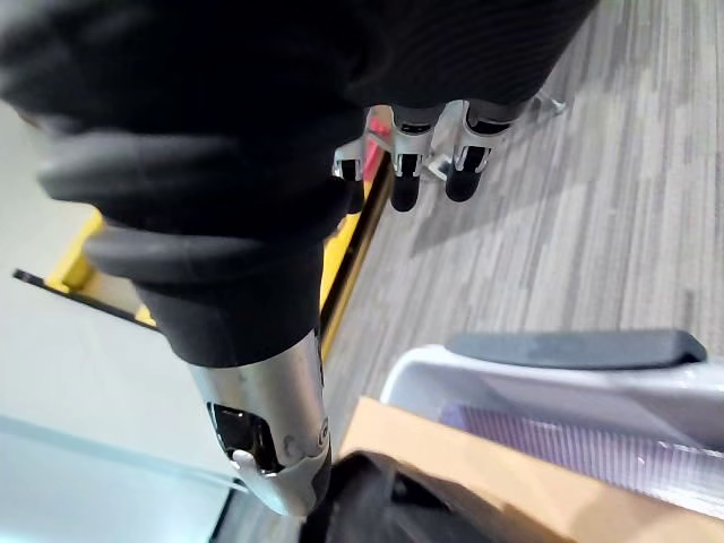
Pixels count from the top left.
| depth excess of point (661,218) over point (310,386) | 65.2 centimeters |
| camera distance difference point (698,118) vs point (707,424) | 58.3 centimeters |
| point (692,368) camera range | 15.9 centimeters |
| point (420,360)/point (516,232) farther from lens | Point (516,232) |
